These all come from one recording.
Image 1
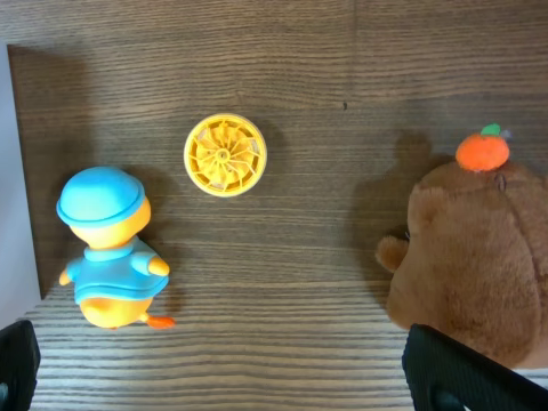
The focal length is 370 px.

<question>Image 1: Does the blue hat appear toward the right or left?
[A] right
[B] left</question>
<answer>B</answer>
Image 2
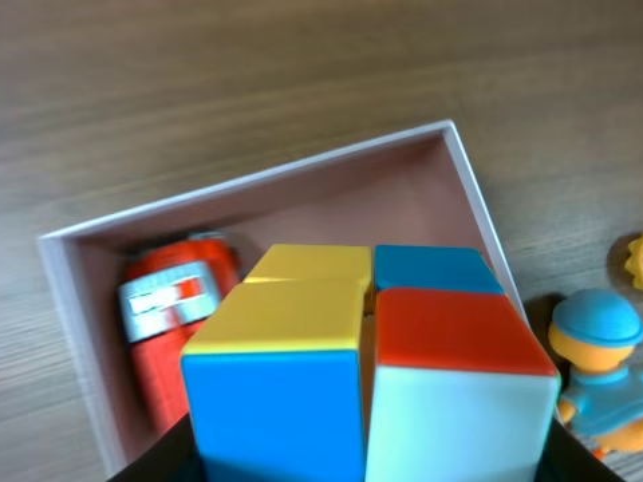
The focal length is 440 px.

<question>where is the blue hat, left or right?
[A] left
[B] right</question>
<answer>B</answer>
